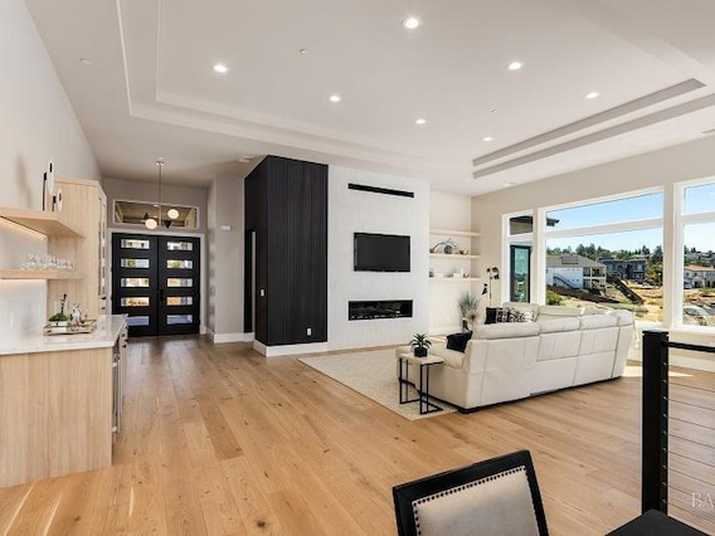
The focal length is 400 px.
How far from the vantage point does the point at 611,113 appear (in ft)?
17.9

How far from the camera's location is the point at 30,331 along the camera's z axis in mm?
3387

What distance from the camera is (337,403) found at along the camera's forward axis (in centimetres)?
432

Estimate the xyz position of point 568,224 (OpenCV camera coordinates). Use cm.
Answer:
(435, -89, 813)

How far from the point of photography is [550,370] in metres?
4.47

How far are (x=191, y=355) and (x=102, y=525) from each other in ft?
15.8

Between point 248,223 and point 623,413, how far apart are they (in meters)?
6.94

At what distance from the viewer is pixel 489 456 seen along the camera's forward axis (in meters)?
3.05

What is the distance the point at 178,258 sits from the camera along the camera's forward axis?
9261mm

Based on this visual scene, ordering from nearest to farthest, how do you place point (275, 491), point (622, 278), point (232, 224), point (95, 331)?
point (275, 491), point (95, 331), point (622, 278), point (232, 224)

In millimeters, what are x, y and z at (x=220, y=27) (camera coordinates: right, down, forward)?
(-1279, -2264, 3809)

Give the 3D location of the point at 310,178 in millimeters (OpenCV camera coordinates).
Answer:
(-839, -1612, 7214)

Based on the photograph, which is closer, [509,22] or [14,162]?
[14,162]

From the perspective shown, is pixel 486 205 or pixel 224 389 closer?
pixel 224 389

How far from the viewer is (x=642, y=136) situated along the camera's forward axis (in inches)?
226

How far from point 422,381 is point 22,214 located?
12.1 feet

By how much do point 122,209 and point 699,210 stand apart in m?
10.8

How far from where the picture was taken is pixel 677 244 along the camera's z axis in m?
6.27

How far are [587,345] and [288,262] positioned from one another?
4.67m

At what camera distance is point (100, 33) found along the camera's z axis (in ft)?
11.4

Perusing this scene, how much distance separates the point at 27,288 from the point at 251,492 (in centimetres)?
249

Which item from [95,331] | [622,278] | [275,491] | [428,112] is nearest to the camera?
[275,491]

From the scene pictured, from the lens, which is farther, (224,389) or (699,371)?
(699,371)
